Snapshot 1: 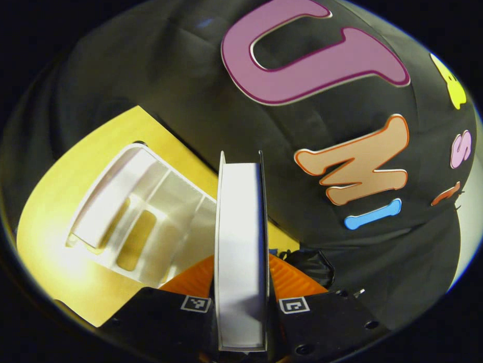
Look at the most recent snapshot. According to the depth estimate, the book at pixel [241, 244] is 4 inches from the camera.
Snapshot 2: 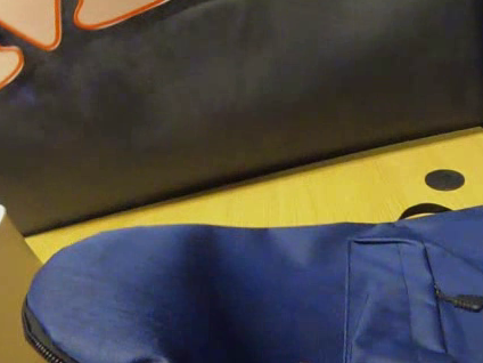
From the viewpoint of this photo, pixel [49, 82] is 18 inches away.
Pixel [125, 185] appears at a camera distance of 22 inches.
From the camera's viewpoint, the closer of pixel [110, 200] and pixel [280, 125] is pixel [280, 125].
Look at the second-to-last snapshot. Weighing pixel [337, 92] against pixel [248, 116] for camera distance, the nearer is pixel [337, 92].
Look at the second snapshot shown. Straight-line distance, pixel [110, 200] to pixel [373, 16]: 20 inches.
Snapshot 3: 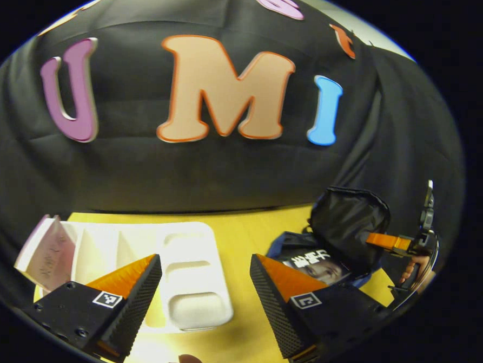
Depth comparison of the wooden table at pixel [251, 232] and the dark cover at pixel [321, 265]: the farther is the wooden table.
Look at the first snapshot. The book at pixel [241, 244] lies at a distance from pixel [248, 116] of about 13 inches.
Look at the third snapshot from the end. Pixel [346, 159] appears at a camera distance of 14 inches.
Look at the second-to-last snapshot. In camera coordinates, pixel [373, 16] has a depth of 15 inches.
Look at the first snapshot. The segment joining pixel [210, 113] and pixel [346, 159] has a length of 14 inches.
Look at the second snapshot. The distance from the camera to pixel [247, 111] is 19 inches.
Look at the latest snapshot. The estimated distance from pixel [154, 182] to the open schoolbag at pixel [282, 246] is 16 inches.
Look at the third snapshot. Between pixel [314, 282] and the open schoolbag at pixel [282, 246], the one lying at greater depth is the open schoolbag at pixel [282, 246].
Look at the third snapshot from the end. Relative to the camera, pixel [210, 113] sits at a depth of 14 inches.
